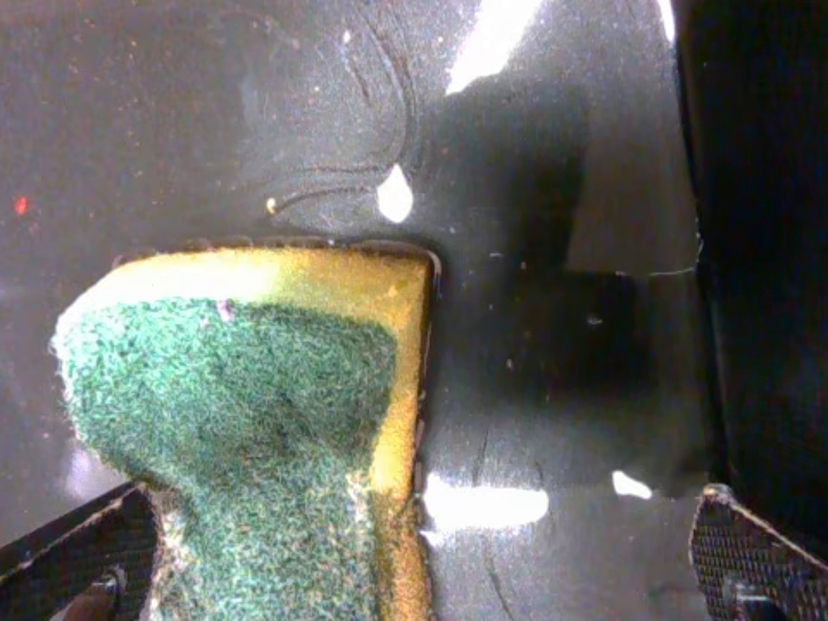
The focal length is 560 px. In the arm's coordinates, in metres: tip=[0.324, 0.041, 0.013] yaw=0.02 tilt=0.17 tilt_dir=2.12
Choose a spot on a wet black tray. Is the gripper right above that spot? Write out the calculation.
Wet black tray: at (566, 173)
Going straight down, the gripper lands at: (430, 456)
Offset right in the image: about 0.022 m
Offset up in the image: about 0.056 m
Image right, in the arm's axes = (cos(yaw), sin(yaw)) = (cos(0.02), sin(0.02)) = (1.000, 0.020)
Image up, in the arm's axes = (-sin(yaw), cos(yaw)) = (-0.020, 1.000)
Move = offset right * image right + offset up * image up = 0.022 * (1.000, 0.020) + 0.056 * (-0.020, 1.000) = (0.021, 0.056) m
Goal = tip + move = (0.324, 0.041) + (0.021, 0.056) = (0.345, 0.097) m
Length of the move = sqrt(0.021^2 + 0.056^2) = 0.060 m
Lined up (within 0.02 m)? 0.060 >= 0.02, so no
